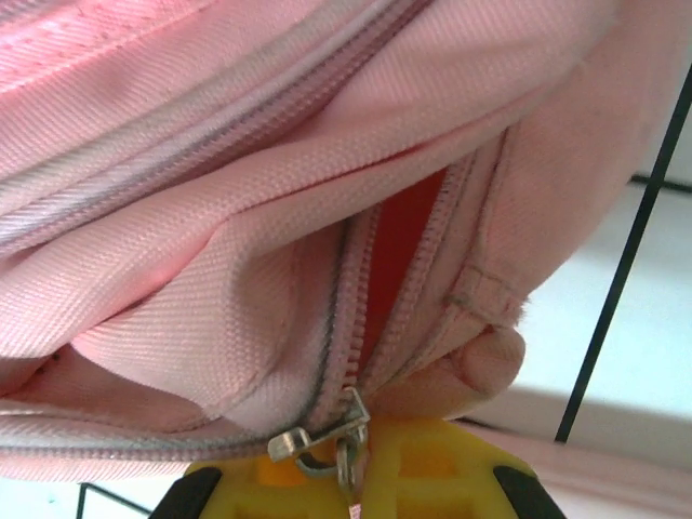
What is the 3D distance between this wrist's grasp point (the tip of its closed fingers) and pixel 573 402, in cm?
9.9

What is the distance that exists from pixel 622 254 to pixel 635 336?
2.9 centimetres

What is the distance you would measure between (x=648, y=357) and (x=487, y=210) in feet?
0.36

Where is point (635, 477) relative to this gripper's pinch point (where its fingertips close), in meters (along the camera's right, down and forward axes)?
(0.095, 0.037, 0.049)

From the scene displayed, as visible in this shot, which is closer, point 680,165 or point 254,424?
point 254,424

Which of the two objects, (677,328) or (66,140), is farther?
(677,328)

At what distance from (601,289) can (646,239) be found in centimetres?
2.1

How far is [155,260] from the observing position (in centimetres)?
6.7

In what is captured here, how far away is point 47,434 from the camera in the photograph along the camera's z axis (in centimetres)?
7.1

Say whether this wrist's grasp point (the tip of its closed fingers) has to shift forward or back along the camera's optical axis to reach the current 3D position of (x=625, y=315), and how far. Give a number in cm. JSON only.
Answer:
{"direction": "forward", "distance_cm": 5.1}

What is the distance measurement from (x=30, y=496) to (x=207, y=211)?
253 mm

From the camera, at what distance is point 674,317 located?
0.14 m

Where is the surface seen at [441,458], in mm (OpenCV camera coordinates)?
(16, 32, 69)

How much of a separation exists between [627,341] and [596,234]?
0.126ft

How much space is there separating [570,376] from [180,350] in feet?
0.45

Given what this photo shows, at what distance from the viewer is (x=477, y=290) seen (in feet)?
0.26

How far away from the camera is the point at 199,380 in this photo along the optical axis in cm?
6.7

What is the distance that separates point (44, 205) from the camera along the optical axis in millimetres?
74

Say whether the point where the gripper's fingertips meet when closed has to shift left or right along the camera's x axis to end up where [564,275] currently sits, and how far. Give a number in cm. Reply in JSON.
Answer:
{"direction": "right", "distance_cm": 7.4}

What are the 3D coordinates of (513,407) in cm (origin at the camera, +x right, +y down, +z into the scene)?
(6.2, 5.3, 15.6)

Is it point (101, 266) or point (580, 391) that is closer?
point (101, 266)

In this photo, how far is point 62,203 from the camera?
74 millimetres

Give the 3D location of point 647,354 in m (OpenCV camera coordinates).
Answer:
(0.103, 0.031, 0.144)

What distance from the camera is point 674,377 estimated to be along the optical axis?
14.2 cm

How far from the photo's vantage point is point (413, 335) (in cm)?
7.7
